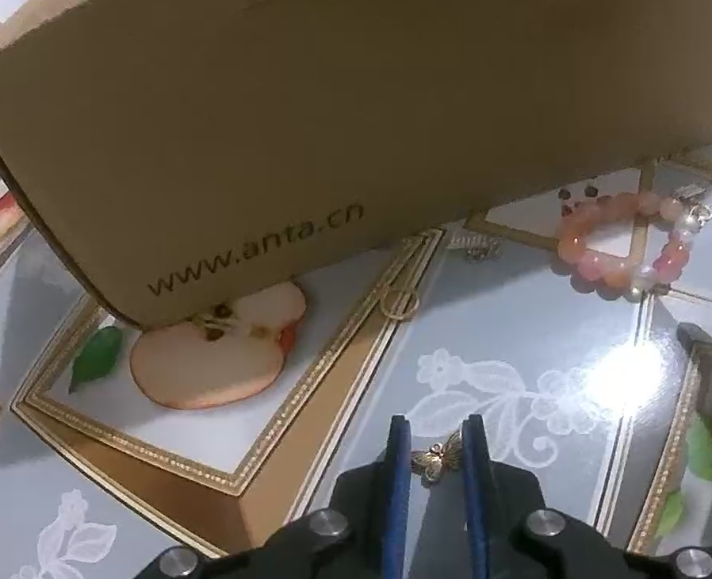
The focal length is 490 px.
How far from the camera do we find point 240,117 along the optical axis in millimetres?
118

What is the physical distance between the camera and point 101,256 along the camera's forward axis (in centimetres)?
13.7

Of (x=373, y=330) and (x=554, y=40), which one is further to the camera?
(x=373, y=330)

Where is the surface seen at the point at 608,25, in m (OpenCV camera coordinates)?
(0.075, -0.085, 0.122)

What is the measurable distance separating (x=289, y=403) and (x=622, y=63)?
157 mm

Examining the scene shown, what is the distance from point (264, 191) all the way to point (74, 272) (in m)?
0.07

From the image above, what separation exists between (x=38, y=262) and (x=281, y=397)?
16.2 centimetres

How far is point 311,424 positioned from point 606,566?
95 mm

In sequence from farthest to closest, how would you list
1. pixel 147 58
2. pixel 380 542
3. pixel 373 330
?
1. pixel 373 330
2. pixel 147 58
3. pixel 380 542

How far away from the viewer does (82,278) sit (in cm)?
14.1

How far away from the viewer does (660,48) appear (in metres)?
0.13

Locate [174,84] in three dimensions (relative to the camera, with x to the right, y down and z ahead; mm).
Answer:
(-45, -49, 105)

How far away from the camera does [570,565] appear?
6.0 cm

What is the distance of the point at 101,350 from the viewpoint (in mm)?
170

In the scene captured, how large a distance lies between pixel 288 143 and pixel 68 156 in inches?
2.40

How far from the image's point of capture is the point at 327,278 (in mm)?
171

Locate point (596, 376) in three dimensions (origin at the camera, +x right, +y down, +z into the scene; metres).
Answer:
(0.071, 0.026, 0.131)

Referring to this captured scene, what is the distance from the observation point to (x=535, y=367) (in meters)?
0.14

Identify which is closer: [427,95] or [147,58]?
[147,58]

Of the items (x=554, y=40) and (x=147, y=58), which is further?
(x=554, y=40)

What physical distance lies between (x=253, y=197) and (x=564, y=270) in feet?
0.34

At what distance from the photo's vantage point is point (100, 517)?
0.428 ft

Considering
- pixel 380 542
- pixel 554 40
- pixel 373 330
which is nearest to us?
pixel 380 542
